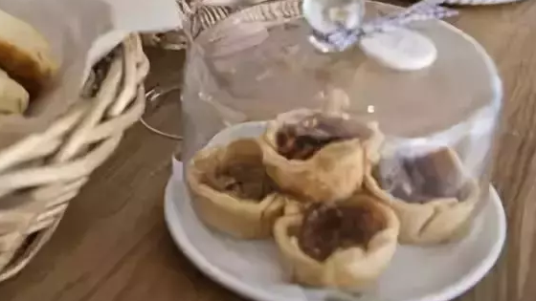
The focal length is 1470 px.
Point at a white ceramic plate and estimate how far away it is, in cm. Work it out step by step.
Pixel: (275, 290)
Opposite edges: (173, 239), (487, 272)
Size in pixels = √((487 − 173)² + (272 − 239)²) = 316 px
Real size ≈ 17.9 cm
Depth = focal length × real size ÷ size in pixels = 1470 × 17.9 ÷ 316 = 83.3 cm
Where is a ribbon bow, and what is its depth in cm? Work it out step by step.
Pixel: (387, 23)
Opposite edges: (319, 44), (455, 10)
Size in pixels = √((455 − 319)² + (44 − 10)²) = 140 px
Real size ≈ 9.0 cm
Depth = focal length × real size ÷ size in pixels = 1470 × 9.0 ÷ 140 = 94.5 cm
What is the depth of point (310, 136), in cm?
87.2
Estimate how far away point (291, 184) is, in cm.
84.6
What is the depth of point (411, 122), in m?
0.888
